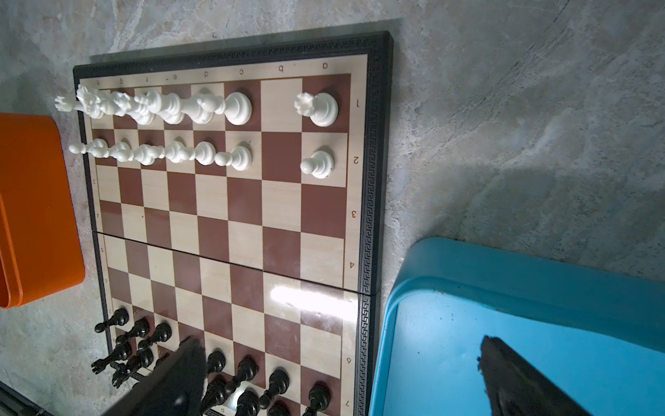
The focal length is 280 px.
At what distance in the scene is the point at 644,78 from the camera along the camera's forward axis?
0.120m

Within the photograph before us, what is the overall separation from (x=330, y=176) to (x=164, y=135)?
14.6 centimetres

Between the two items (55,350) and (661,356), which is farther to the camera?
(55,350)

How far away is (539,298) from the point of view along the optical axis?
10.9 cm

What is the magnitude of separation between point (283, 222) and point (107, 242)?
20.6 centimetres

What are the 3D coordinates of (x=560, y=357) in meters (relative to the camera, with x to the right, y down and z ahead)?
(0.126, 0.077, 0.153)

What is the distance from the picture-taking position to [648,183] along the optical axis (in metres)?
0.126

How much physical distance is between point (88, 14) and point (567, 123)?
389 mm

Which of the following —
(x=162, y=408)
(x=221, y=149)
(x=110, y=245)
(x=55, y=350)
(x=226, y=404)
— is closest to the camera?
(x=162, y=408)

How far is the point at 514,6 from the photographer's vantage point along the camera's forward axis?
134 millimetres

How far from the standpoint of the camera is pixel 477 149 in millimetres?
152

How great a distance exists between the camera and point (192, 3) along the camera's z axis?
21.1cm

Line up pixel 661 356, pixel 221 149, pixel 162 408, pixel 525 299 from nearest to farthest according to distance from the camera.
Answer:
1. pixel 162 408
2. pixel 525 299
3. pixel 661 356
4. pixel 221 149

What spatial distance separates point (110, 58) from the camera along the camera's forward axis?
0.259m

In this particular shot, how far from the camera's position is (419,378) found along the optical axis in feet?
0.618

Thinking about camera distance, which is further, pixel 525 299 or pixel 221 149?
pixel 221 149

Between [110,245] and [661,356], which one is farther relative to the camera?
[110,245]

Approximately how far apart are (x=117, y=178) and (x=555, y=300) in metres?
0.324

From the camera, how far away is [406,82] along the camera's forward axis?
6.33 inches

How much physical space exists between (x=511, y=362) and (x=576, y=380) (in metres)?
0.119

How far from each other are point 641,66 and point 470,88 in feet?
0.233

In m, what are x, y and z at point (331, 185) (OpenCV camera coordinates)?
(0.000, -0.013, 0.176)

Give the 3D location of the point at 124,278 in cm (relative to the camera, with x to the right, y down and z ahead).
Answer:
(-20.1, 6.3, 28.0)
